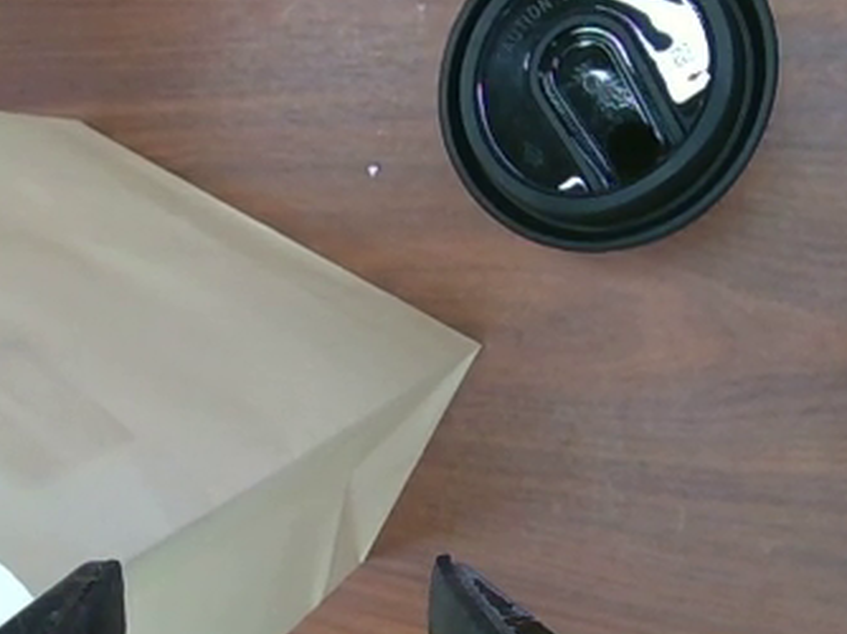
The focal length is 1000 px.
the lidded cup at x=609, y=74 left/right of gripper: right
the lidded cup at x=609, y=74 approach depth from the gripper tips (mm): 158
